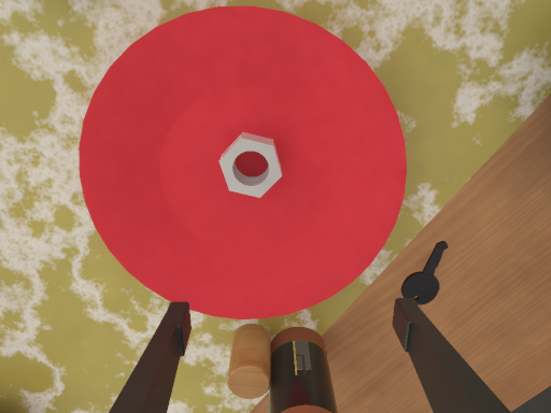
Q1. Would the nut at (244,181) be more than 0.48 metres from the camera in this shot?
A. Yes
B. No
A1. B

Q2. How far from the surface at (287,281) is the key at (424,279)?
A. 0.097 metres
B. 0.220 metres
C. 0.146 metres
A2. A

Q3. How far away from the viewer does the key at (424,279) sit?
A. 0.080 metres
B. 0.277 metres
C. 0.149 metres
D. 0.516 metres
A3. B

Q4. distance from camera to the surface at (146,201)?
A. 1.119 metres
B. 0.526 metres
C. 0.247 metres
D. 0.116 metres
A4. C

Q5. Which of these two is further from the camera: the surface at (479,130), the surface at (500,309)?
A. the surface at (500,309)
B. the surface at (479,130)
A5. A

Q6. the depth at the cylinder at (250,361)?
A. 0.256 metres
B. 0.145 metres
C. 0.047 metres
D. 0.082 metres
A6. A

Q7. At what distance from the camera does the plate at (184,134) appear?
A. 0.748 metres
B. 0.421 metres
C. 0.237 metres
A7. C

Q8. What's the camera depth reading for the surface at (259,69)?
A. 0.145 metres
B. 0.095 metres
C. 0.219 metres
A8. C

